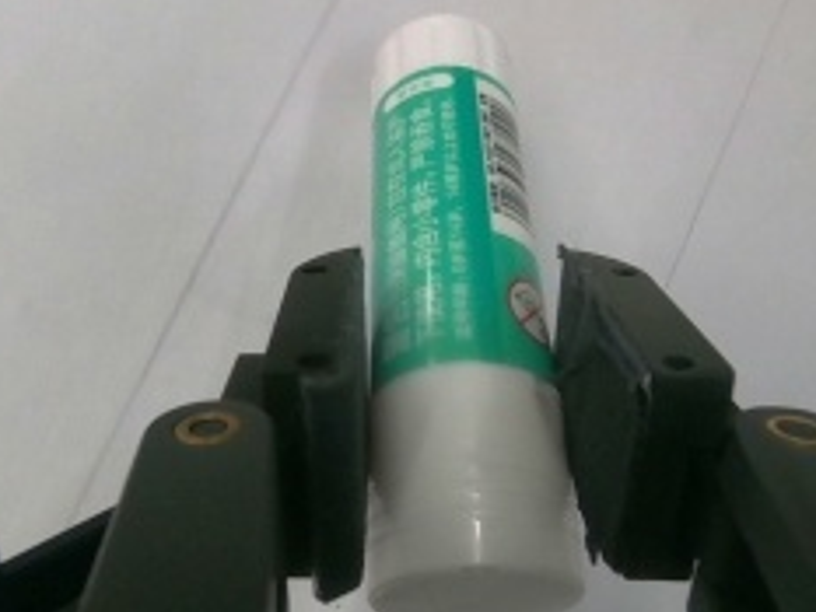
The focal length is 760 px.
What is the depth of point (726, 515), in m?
0.075
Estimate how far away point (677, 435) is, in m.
0.077
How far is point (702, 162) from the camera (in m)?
0.162
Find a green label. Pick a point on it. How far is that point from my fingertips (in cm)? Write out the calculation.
Where the fingertips would meet: pixel (443, 355), depth: about 10.8 cm
Green label: pixel (457, 302), depth: about 9.0 cm
Ahead = object depth - fingertip depth = 9.0 - 10.8 = -1.8 cm
Right of the fingertips: about 0.1 cm
Down from the fingertips: about -0.6 cm
Distance = sqrt(ahead^2 + right^2 + down^2) = sqrt((-1.8)^2 + 0.1^2 + (-0.6)^2) = 1.9 cm
